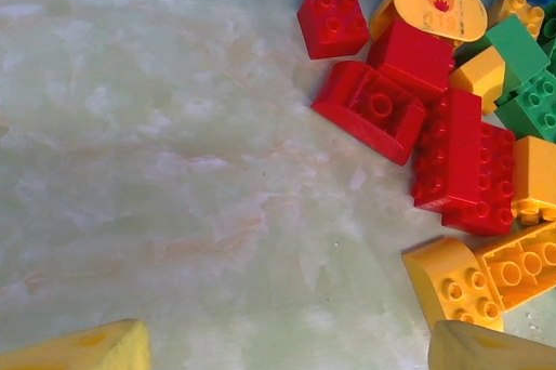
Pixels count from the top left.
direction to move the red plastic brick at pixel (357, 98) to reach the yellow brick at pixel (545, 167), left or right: right
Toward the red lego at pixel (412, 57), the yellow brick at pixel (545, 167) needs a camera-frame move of 78 mm left, 60 mm up and 7 mm back.
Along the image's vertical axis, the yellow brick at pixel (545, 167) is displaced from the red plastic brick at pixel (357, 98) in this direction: down.
